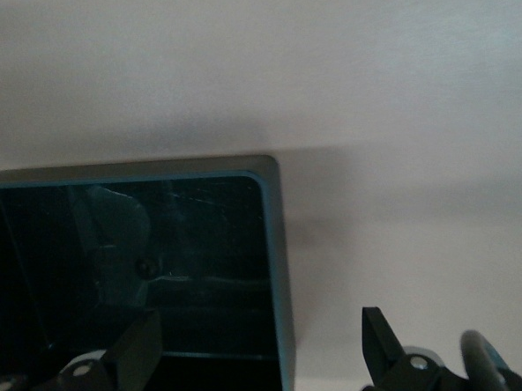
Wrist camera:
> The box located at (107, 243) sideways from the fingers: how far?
17.5 cm left
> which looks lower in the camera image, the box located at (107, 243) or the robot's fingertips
the robot's fingertips
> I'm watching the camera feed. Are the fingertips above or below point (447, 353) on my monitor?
above
